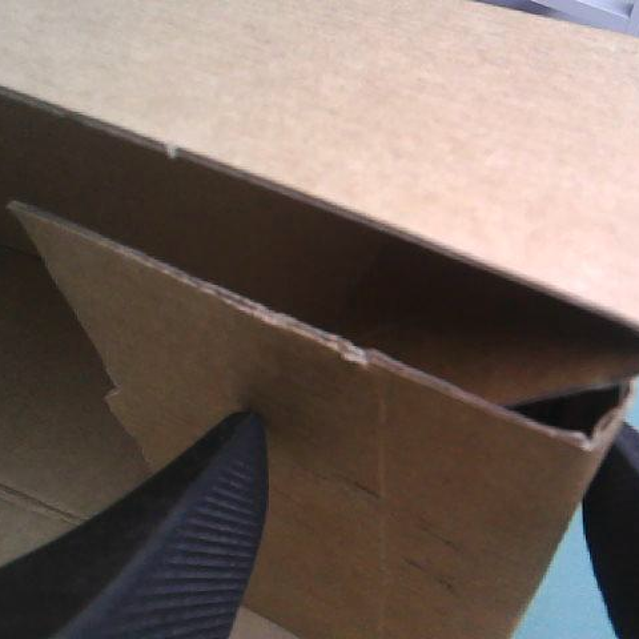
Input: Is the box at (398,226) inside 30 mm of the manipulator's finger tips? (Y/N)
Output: N
